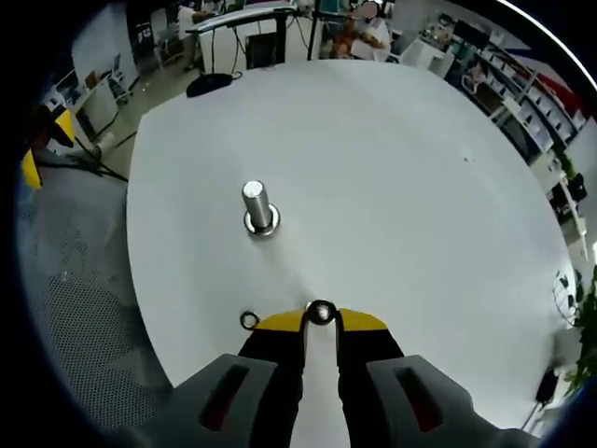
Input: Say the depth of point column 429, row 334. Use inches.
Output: About 6.6in.
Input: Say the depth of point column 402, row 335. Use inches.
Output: About 6.6in.
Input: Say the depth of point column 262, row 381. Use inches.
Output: About 1.8in.
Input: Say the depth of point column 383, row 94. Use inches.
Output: About 14.8in.
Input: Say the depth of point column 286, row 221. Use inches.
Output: About 8.3in.
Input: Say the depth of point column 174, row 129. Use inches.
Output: About 10.6in.
